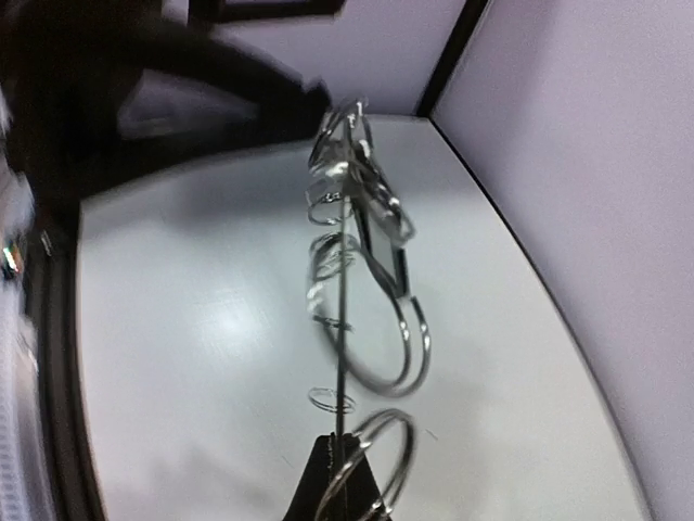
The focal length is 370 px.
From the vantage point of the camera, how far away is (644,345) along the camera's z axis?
43.4cm

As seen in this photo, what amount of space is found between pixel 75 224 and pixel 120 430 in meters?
0.282

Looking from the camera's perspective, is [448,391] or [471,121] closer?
[448,391]

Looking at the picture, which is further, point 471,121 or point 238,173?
point 471,121

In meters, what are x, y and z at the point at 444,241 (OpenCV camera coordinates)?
(0.170, -0.033, 0.575)

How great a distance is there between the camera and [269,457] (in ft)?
1.114

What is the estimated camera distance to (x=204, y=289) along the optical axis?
425 mm

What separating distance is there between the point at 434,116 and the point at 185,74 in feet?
2.839

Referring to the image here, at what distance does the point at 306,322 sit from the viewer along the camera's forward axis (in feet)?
1.430

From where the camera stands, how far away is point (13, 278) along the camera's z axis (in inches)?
13.74

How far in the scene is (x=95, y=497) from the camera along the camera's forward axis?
26.1cm

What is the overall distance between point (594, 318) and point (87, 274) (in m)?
0.762

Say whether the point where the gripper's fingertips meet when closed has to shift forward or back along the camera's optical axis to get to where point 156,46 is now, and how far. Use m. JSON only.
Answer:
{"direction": "back", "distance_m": 0.035}

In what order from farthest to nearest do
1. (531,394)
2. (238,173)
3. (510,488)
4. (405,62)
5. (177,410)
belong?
(405,62)
(238,173)
(531,394)
(510,488)
(177,410)

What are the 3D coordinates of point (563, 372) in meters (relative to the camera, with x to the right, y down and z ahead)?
(0.353, 0.173, 0.491)

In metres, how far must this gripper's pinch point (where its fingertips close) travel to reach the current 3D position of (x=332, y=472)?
0.016

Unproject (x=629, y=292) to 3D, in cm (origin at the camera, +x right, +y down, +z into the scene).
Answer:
(45.7, 4.7, 45.7)

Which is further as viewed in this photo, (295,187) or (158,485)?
(295,187)

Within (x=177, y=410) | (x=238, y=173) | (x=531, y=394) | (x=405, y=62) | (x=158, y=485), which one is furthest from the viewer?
(x=405, y=62)

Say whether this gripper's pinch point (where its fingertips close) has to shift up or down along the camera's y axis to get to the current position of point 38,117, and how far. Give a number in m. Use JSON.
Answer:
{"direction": "up", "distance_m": 0.085}

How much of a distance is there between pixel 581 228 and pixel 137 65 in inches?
25.60

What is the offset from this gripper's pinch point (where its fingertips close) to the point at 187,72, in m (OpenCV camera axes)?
(-0.031, -0.091, -0.028)

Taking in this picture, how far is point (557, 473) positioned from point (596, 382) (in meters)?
0.211

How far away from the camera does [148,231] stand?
0.445m

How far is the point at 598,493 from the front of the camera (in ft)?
1.262

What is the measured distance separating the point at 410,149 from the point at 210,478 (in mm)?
640

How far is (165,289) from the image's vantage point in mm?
409
